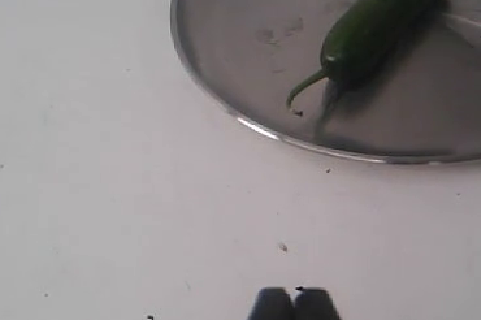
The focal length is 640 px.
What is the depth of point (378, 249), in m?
0.261
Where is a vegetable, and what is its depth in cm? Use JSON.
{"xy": [367, 31], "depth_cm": 32.1}
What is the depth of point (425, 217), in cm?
27.0
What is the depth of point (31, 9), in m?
0.413
